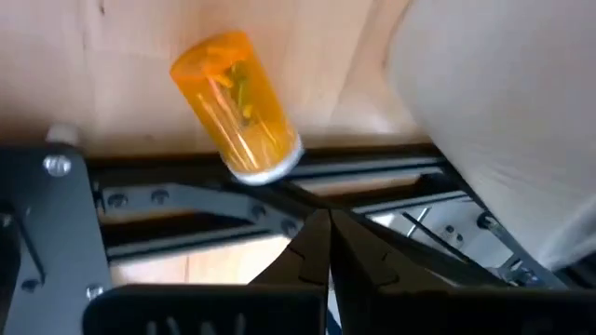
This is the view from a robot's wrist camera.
Query: Which way across the photo must the white pot @ (503, 122) be dragged so that it reaches the orange medicine bottle? Answer right or left.
Result: left
Query: Is the orange medicine bottle less wide than 30 mm?
Result: no
